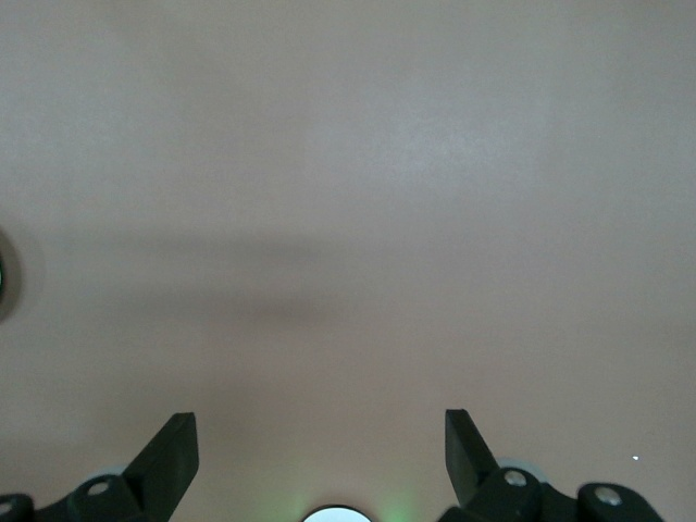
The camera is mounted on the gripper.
I want to know how far the point at <101, 194> is from the point at <634, 170>. Answer in inches. Return JSON.
=> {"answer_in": 30.6}
If I drew a straight line from the point at <158, 202> to the point at <145, 314>, how long would it be, in inches? Return JSON.
=> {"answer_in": 7.0}
How far back from the lens is the point at <228, 32>, in inches? Return JSON.
=> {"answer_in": 22.6}
The point at <44, 87> is how far from the point at <115, 54>, in inches? Return JSON.
=> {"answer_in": 4.5}
Say the depth of the point at <158, 202>. Answer in inches. Return JSON.
=> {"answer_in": 24.4}
